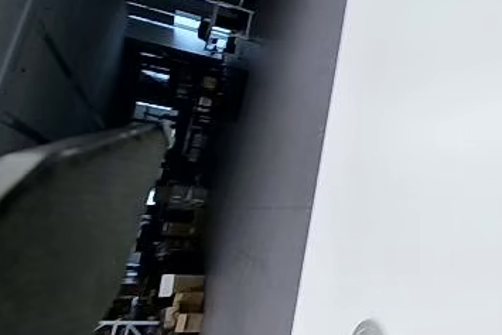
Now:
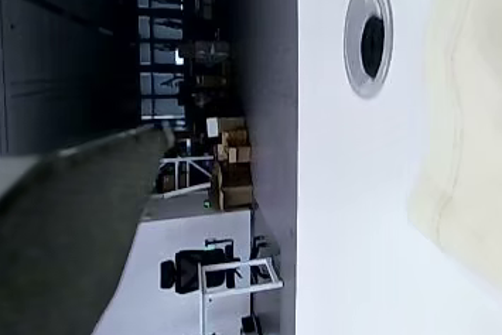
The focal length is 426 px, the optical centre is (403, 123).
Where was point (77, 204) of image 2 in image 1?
on the gripper
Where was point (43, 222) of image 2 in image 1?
on the gripper
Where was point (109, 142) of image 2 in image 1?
on the gripper
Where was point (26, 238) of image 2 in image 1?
on the gripper
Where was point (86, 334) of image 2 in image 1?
on the gripper
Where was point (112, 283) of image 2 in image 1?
on the gripper
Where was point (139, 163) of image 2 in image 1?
on the gripper
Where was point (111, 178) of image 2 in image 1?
on the gripper
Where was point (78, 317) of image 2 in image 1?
on the gripper
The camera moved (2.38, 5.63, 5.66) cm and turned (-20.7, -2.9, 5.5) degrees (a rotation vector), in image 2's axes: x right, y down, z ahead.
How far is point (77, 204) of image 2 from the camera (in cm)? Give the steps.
Same point in image 1: it moves with the camera, so can't triangulate
Depth: about 6.8 cm
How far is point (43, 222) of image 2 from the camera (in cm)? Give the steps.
Same point in image 1: it moves with the camera, so can't triangulate
Depth: about 6.2 cm
